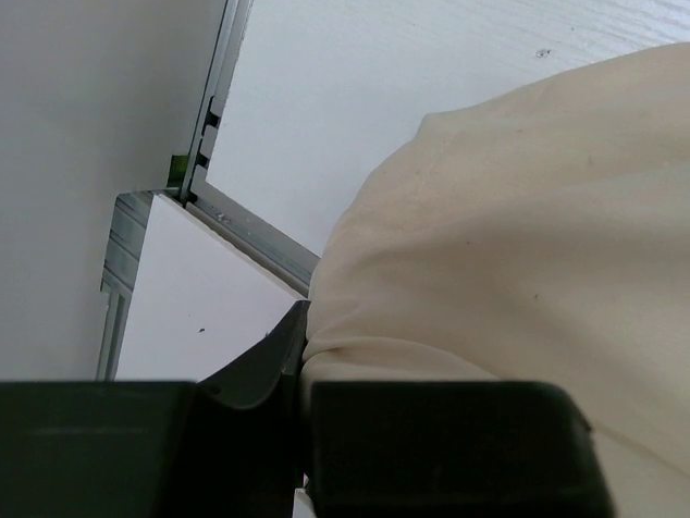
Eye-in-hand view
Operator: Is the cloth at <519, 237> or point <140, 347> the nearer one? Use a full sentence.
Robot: Of point <140, 347> and the cloth at <519, 237>, the one nearer the lens is the cloth at <519, 237>.
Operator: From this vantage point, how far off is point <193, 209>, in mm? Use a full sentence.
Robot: The estimated depth of point <193, 209> from the camera is 312 millimeters.
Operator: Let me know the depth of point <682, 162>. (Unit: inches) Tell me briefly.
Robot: Point <682, 162> sits 6.4 inches from the camera.
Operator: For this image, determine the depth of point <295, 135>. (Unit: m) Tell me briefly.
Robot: Measured from the camera, point <295, 135> is 0.238 meters away.
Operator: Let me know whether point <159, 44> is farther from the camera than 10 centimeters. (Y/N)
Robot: Y
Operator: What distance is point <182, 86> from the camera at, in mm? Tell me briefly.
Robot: Looking through the camera, point <182, 86> is about 307 millimeters away.
